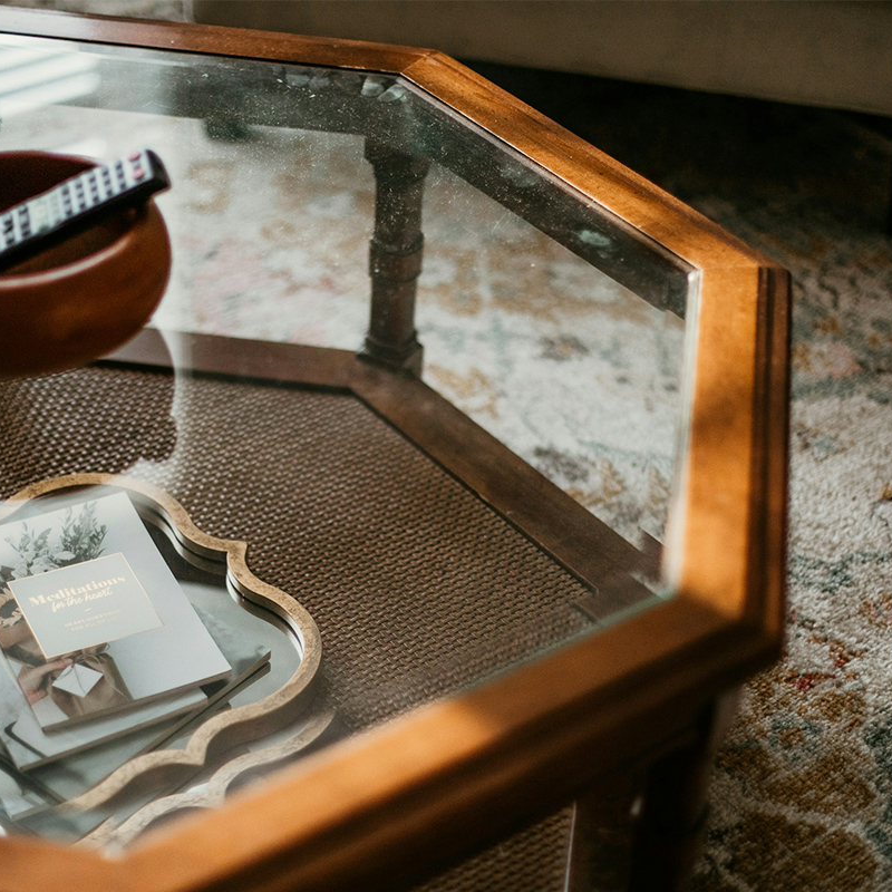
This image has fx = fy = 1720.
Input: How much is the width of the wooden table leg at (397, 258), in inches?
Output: 1.9 inches.
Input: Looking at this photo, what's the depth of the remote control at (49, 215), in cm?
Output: 130.0 centimeters.
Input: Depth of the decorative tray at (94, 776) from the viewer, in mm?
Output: 1228 millimeters.
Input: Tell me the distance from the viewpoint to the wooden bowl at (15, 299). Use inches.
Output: 49.3 inches.
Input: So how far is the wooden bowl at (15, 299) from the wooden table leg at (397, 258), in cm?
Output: 49.5 centimeters.
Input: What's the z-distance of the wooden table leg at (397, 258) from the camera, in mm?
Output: 1655 millimeters.
